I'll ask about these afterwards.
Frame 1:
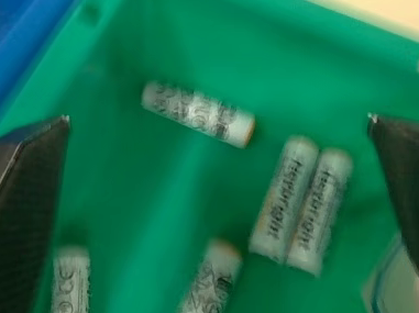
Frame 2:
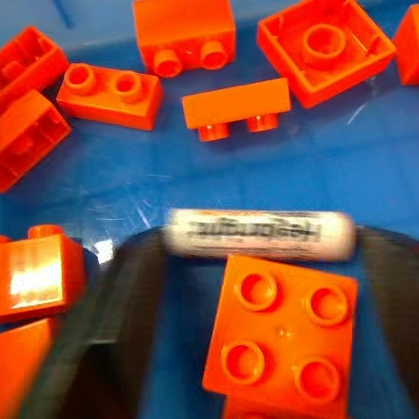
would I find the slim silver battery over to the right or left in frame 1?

right

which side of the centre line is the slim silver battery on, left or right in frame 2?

right

